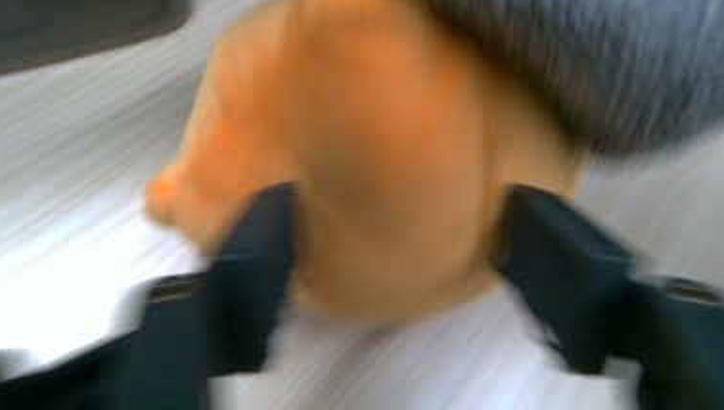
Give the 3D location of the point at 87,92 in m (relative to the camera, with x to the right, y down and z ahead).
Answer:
(-0.135, -0.055, 0.203)

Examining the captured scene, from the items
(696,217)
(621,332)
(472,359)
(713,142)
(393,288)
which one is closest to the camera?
(621,332)

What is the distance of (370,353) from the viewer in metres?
0.16

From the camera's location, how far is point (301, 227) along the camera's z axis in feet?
0.32

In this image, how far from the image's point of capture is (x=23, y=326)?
0.15 meters

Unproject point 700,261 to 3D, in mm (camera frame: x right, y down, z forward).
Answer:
(165, 28, 200)

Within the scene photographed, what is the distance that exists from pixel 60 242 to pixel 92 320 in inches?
1.46

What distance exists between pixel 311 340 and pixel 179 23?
188mm

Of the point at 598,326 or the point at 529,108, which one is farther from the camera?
the point at 529,108

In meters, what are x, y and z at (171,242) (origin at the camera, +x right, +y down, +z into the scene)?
(-0.079, 0.015, 0.173)

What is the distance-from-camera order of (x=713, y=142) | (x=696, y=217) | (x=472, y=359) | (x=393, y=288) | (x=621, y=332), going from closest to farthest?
(x=621, y=332) < (x=393, y=288) < (x=472, y=359) < (x=696, y=217) < (x=713, y=142)

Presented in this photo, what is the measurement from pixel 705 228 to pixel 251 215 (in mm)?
236

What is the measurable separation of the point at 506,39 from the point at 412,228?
0.166 feet

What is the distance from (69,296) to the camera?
15.8cm

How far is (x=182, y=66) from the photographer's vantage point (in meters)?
0.22

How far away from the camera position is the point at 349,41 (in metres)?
0.10

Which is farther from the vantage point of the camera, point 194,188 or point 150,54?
point 150,54

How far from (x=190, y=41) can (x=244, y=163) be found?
163 mm

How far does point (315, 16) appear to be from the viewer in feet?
0.32

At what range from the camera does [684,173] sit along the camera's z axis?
0.23m

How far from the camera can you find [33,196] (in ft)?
0.57

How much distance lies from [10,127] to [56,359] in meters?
0.11

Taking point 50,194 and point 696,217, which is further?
point 696,217
